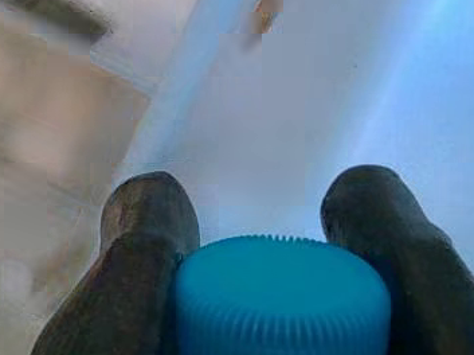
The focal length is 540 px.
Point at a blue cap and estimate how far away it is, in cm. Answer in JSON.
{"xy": [282, 319], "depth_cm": 6.4}
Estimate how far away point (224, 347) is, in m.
0.06
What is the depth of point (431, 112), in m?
0.15
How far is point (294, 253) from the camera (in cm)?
7.7
